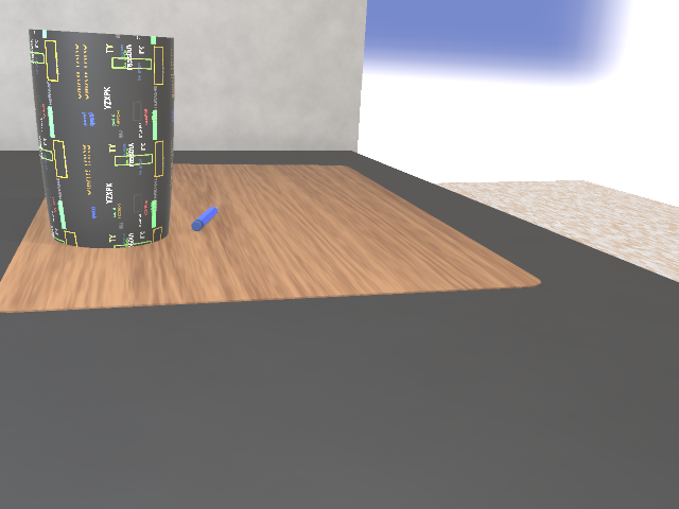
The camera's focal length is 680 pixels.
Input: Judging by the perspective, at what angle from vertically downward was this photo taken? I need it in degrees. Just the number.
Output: 73
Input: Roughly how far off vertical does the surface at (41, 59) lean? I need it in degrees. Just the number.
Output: 0
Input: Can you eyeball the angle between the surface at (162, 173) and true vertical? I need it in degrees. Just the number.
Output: 3
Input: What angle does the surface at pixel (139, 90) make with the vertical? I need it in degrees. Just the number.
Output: 1
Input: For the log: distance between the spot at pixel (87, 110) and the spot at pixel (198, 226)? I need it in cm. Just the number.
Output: 16
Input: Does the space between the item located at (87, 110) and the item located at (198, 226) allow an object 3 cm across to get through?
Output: no
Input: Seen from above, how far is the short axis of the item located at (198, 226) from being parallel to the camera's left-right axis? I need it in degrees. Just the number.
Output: 3
